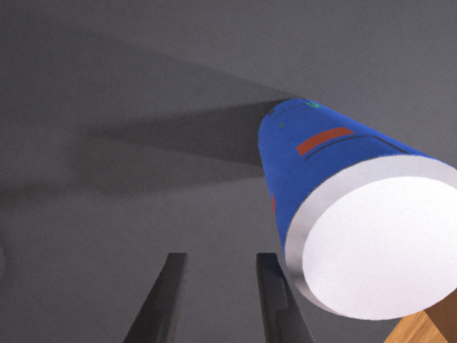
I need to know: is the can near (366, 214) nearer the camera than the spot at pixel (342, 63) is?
yep
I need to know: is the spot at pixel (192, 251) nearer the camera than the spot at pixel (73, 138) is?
nope
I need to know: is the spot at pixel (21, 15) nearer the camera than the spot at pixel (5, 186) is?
yep
